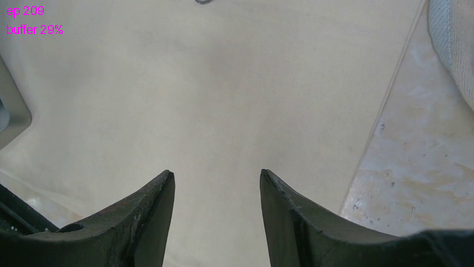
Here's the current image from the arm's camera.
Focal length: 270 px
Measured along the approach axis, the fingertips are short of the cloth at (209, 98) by 14.7 cm.
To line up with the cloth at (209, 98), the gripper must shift left.
